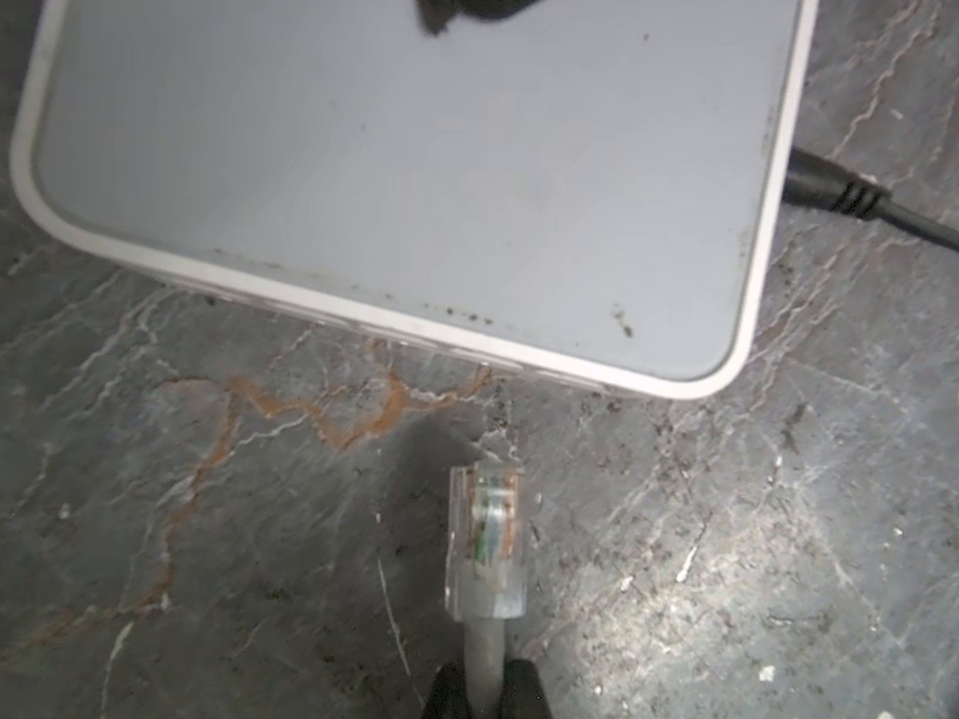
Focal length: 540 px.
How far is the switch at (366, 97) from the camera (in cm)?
7.6
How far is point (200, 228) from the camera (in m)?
0.072
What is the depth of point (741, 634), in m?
0.104
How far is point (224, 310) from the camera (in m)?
0.093
